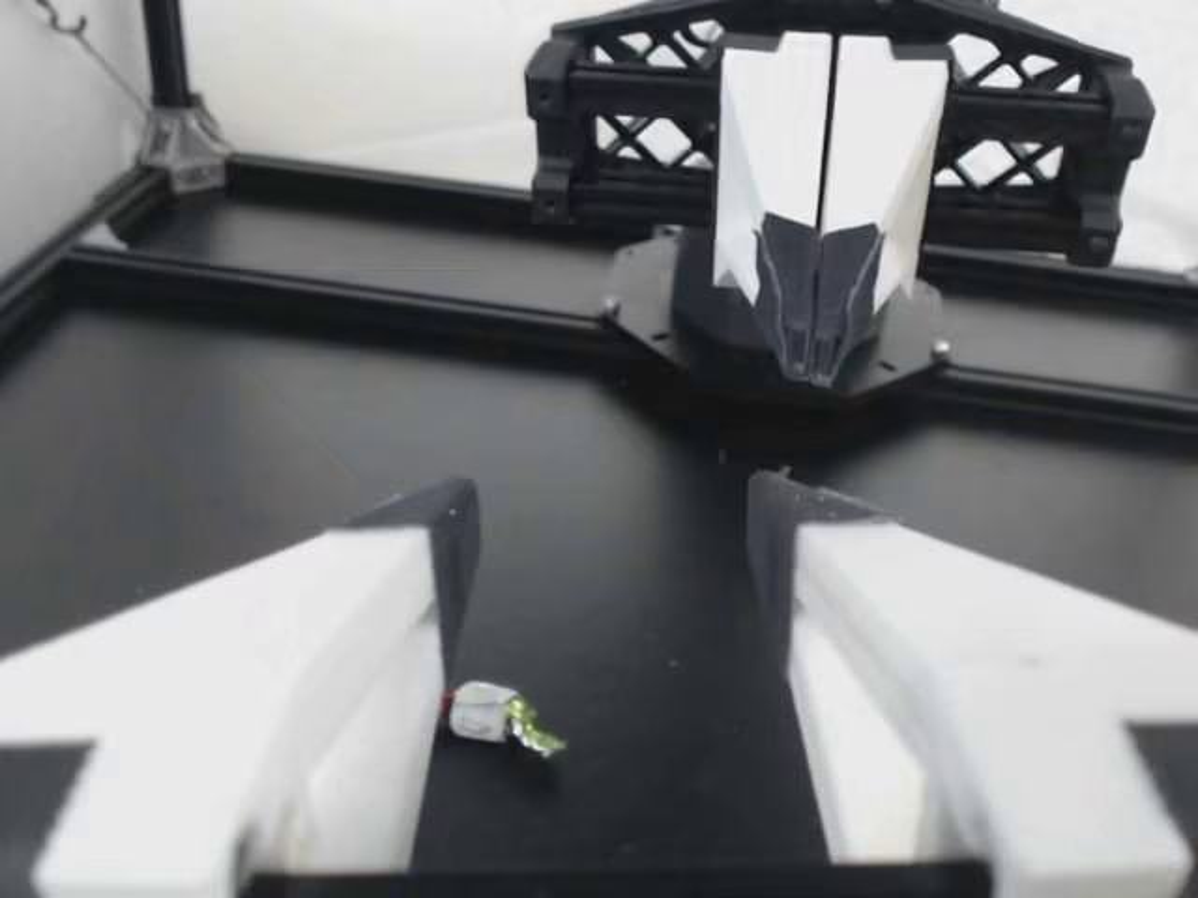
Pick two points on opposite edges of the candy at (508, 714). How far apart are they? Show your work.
Actual size: about 1.9 cm
Edge pixels: (501, 744), (514, 691)
Size in pixels = sqrt((514 - 501)^2 + (744 - 691)^2) = 55 px
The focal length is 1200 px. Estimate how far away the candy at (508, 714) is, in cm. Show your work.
Distance = focal length * actual size / size in pixels = 1200 * 1.9 / 55 = 41.5 cm
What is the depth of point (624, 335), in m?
0.659
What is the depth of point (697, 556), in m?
0.535
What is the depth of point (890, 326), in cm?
67.6
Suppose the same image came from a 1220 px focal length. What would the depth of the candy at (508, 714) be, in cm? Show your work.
Distance = focal length * actual size / size in pixels = 1220 * 1.9 / 55 = 42.1 cm
